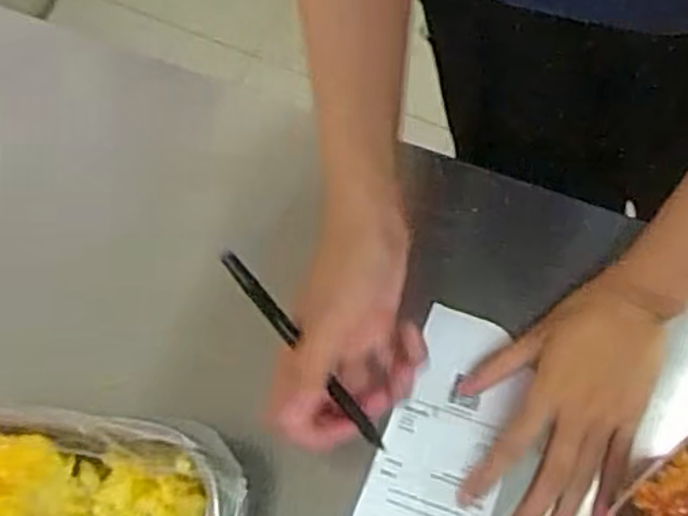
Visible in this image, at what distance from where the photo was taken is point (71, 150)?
5.105ft

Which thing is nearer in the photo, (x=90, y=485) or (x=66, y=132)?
(x=90, y=485)

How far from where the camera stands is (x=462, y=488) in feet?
1.57

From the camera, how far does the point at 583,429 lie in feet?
1.49

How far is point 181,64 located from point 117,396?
2.219 ft

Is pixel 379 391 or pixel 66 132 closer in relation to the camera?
pixel 379 391

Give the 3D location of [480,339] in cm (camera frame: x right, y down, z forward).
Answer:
(8.9, 5.3, 50.8)

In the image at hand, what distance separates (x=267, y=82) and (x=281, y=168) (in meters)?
0.18

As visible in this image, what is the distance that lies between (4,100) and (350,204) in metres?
1.18

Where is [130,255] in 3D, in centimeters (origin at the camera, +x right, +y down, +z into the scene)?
(-38.9, 0.1, 162.4)

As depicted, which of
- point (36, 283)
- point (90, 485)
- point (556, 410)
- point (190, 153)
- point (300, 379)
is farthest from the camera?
point (190, 153)

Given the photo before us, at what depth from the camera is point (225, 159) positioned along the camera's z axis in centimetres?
174.3

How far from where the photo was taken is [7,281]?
1.44m

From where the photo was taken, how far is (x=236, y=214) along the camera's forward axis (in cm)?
175.4

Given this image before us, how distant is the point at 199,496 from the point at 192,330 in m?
1.24

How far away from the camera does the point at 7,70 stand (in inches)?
57.26

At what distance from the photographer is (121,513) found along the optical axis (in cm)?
48.5

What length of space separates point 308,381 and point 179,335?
1.31 metres

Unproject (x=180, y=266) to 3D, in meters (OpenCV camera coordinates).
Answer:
(-0.310, 0.021, 1.685)

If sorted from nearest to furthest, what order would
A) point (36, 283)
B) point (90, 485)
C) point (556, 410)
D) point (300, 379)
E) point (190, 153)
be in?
point (300, 379), point (556, 410), point (90, 485), point (36, 283), point (190, 153)

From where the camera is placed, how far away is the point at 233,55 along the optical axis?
1.75 metres

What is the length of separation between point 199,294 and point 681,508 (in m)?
1.42

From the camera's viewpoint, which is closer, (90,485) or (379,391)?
(379,391)
